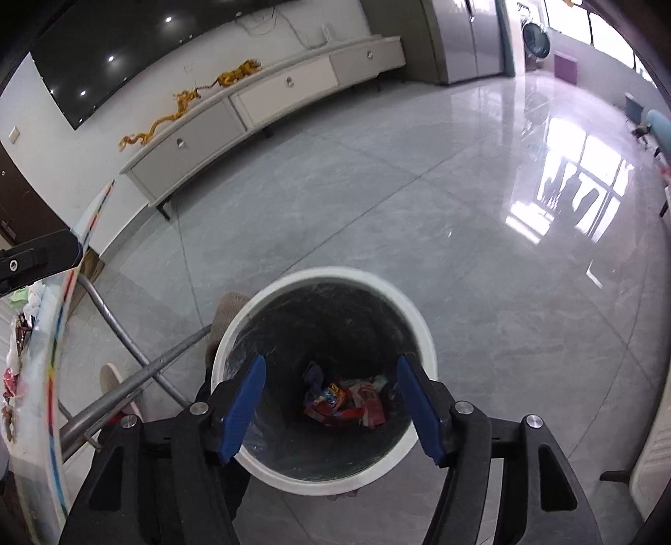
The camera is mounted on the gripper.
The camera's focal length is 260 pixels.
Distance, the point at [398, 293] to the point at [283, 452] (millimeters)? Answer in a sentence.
The distance from the point at [398, 293] to the point at [283, 452] is 226 mm.
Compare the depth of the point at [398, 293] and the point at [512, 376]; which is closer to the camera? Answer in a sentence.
Of the point at [398, 293] and the point at [512, 376], the shallower in depth is the point at [398, 293].
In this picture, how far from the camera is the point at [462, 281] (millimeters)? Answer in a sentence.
The estimated depth of the point at [462, 281] from the camera is 532 mm.
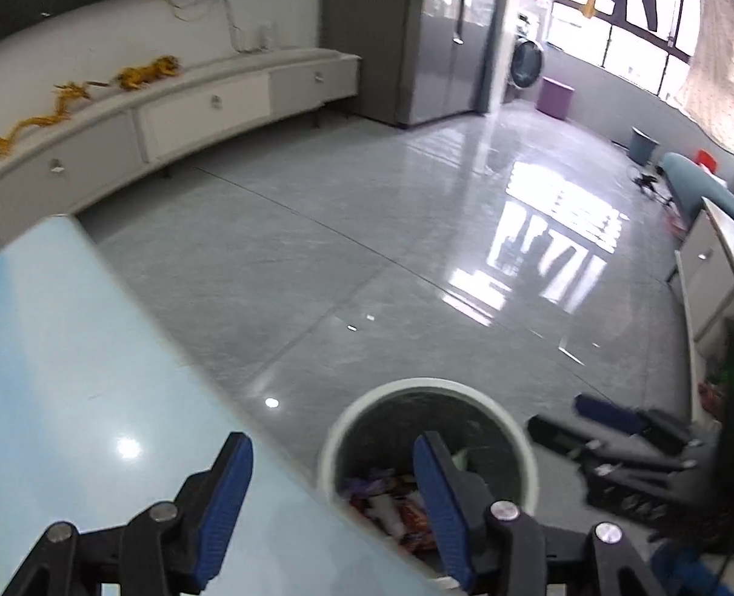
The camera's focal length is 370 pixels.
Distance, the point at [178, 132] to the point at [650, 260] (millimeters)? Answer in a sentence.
The distance from the point at [178, 132] to the point at [650, 260] is 2007 mm.
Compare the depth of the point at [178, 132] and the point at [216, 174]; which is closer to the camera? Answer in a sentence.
Of the point at [178, 132] and the point at [216, 174], the shallower in depth is the point at [178, 132].
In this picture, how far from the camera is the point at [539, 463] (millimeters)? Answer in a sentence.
The estimated depth of the point at [539, 463] from the camera is 645 mm.
